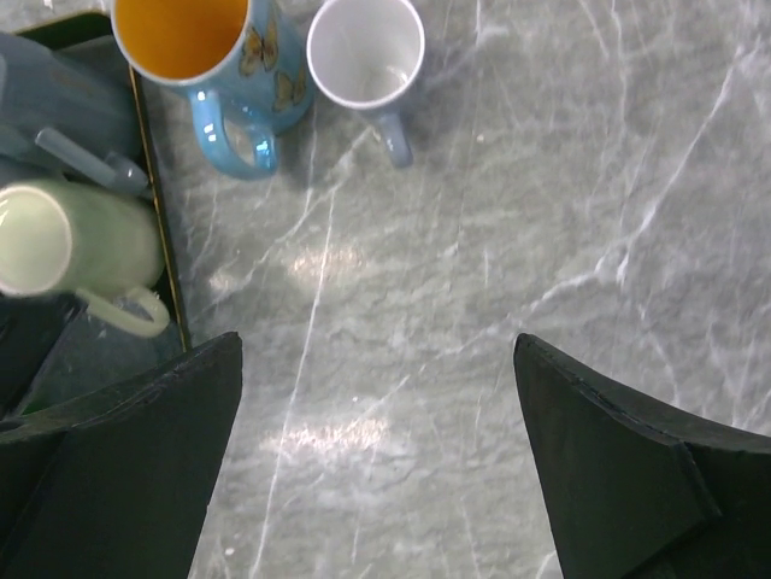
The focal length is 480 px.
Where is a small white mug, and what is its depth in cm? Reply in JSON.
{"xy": [365, 54], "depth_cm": 31.3}
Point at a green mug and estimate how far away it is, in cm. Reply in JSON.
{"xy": [66, 247], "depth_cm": 29.8}
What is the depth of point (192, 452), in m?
0.113
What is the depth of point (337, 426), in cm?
37.3
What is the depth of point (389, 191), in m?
0.358
